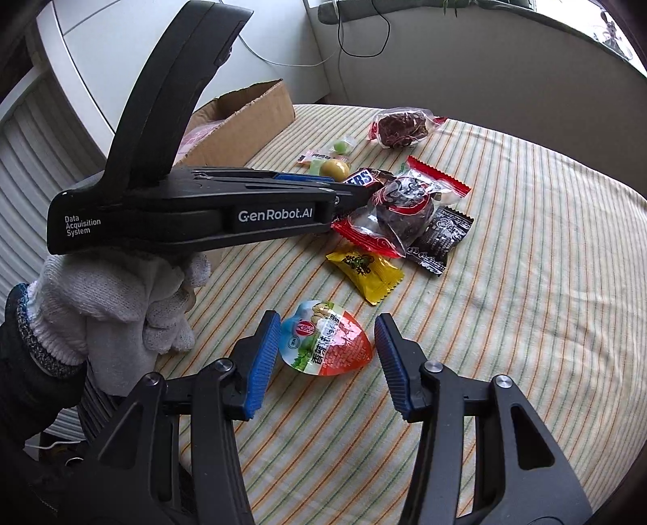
depth from camera for the spot at pixel 523,221
Use centimeters.
Approx. 14.2 cm.
Estimate how far from the lens the spot at pixel 286,79 is. Use centimeters.
Approx. 55.3 cm.
Find the real distance, not the image one, between the spot at pixel 523,221 and the spot at pixel 311,221. Use centimeters.
Approx. 16.1 cm.
